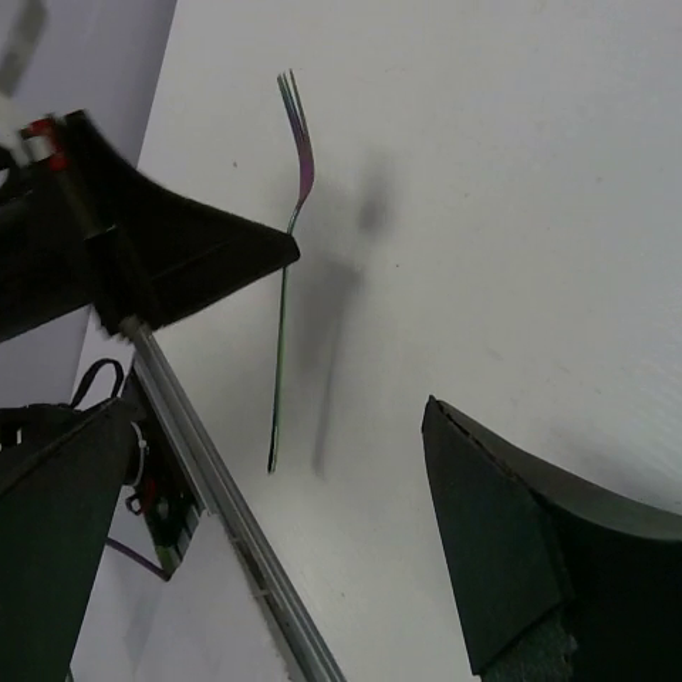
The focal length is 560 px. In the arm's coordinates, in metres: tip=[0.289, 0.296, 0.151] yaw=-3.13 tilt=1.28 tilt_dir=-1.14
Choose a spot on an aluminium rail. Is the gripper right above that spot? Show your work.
Aluminium rail: at (218, 485)
Spot straight below the gripper: (554, 425)
Gap right in the picture ≈ -0.293 m
Gap up in the picture ≈ -0.040 m
Picture right, in the arm's axes = (cos(yaw), sin(yaw)) = (cos(-3.13), sin(-3.13)) = (-1.000, -0.012)
Picture up, in the arm's axes = (-sin(yaw), cos(yaw)) = (0.012, -1.000)
Move = gap right × picture right + gap up × picture up = -0.293 × (-1.000, -0.012) + (-0.040) × (0.012, -1.000) = (0.293, 0.044) m
Goal = tip + move = (0.289, 0.296) + (0.293, 0.044) = (0.582, 0.340) m
Distance to move = √(0.293² + 0.044²) = 0.296 m
Lined up (within 0.02 m)? 0.296 ≥ 0.02, so no
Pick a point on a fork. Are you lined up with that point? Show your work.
Fork: at (304, 157)
Spot straight below the gripper: (554, 425)
Gap right in the picture ≈ -0.163 m
Gap up in the picture ≈ 0.189 m
Picture right, in the arm's axes = (cos(yaw), sin(yaw)) = (cos(-3.13), sin(-3.13)) = (-1.000, -0.012)
Picture up, in the arm's axes = (-sin(yaw), cos(yaw)) = (0.012, -1.000)
Move = gap right × picture right + gap up × picture up = -0.163 × (-1.000, -0.012) + 0.189 × (0.012, -1.000) = (0.165, -0.187) m
Goal = tip + move = (0.289, 0.296) + (0.165, -0.187) = (0.454, 0.109) m
Distance to move = √(0.165² + (-0.187)²) = 0.249 m
Lined up (within 0.02 m)? 0.249 ≥ 0.02, so no
